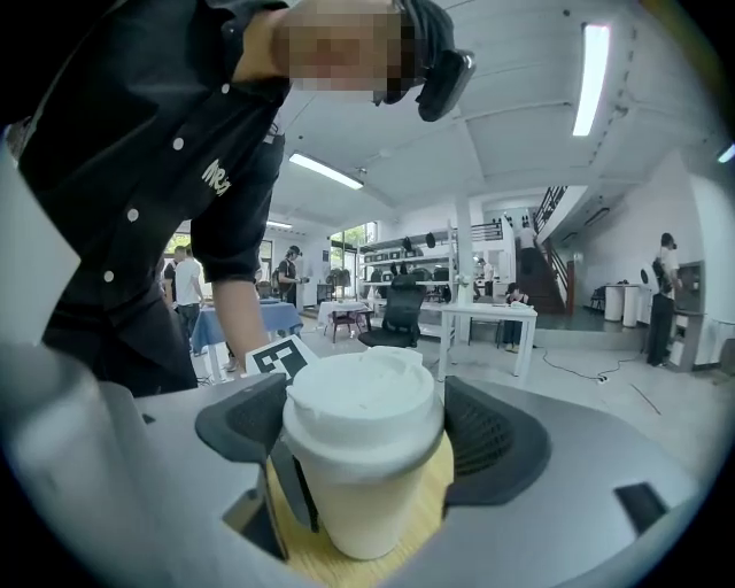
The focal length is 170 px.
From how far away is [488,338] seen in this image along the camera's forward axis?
2.620 metres

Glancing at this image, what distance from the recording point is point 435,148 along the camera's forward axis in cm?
196.7

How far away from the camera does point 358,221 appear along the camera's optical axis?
14.598 feet

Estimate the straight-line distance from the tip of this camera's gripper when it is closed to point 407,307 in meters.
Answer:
1.941

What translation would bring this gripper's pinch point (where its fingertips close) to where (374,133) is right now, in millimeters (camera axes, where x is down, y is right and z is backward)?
(-2083, 133, -1671)

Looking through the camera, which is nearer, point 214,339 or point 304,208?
point 214,339

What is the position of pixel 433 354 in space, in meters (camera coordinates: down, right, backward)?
(0.933, 1.005, -2.367)

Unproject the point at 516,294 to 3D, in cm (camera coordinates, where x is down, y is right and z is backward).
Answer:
(5.6, 234.1, -218.6)

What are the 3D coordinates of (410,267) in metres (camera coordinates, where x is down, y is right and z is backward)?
(-0.482, 0.910, -3.391)

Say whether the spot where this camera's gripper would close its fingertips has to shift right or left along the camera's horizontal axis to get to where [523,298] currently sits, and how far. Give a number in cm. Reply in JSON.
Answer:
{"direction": "right", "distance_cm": 248.4}

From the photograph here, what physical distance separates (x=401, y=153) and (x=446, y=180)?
1.148 m

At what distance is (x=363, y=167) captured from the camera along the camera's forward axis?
2.507 m

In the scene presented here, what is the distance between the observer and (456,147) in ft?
6.117

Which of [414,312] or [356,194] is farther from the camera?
[356,194]

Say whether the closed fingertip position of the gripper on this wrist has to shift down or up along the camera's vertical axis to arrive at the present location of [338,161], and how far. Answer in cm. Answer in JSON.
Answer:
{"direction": "up", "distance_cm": 209.7}

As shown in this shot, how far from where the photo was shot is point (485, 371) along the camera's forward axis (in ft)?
5.496

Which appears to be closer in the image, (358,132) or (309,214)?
(358,132)

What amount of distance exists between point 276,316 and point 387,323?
1276 millimetres

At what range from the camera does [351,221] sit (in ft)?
14.988

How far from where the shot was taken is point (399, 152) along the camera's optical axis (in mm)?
2119

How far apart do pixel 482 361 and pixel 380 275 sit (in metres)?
2.415

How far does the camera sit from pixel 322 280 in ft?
21.636

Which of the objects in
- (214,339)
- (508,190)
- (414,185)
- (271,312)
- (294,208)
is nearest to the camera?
(214,339)

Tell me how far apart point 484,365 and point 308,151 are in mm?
3758

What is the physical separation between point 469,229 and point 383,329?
2371mm

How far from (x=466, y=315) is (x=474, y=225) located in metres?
7.557

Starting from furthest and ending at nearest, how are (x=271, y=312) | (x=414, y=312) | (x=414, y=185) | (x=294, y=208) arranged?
(x=294, y=208) > (x=414, y=185) > (x=414, y=312) > (x=271, y=312)
